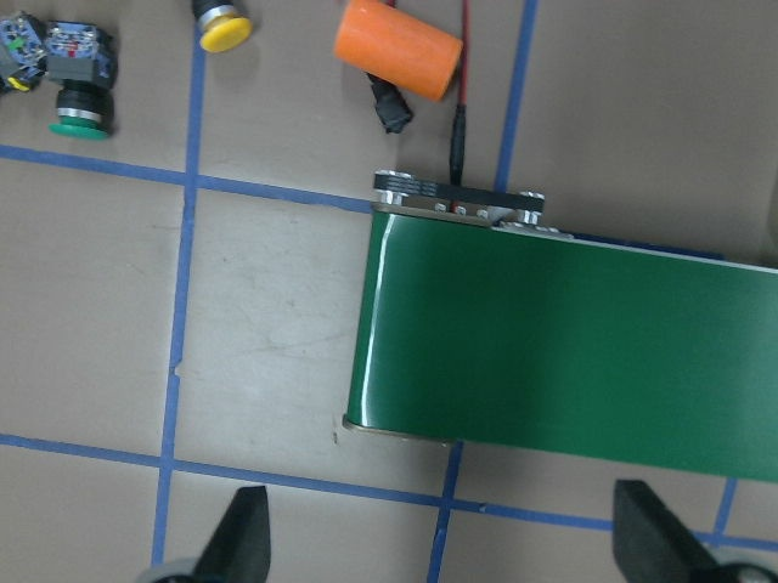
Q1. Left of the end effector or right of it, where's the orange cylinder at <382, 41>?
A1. Looks like left.

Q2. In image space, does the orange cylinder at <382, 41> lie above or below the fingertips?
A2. In the photo, the orange cylinder at <382, 41> is above the fingertips.

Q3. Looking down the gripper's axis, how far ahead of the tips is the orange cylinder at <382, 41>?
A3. 246 mm in the pointing direction.

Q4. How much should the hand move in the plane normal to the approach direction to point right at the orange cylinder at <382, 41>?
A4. Move the gripper 21 mm left and 202 mm up.

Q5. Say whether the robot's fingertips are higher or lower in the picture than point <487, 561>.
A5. The robot's fingertips are higher in the picture.

